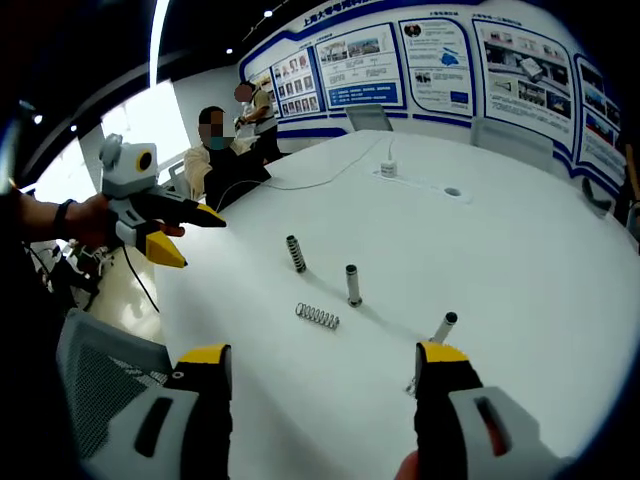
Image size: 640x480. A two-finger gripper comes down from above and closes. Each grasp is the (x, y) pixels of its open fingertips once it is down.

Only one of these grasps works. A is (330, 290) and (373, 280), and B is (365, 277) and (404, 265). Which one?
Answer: A

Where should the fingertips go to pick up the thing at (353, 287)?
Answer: [[330, 289], [375, 283]]

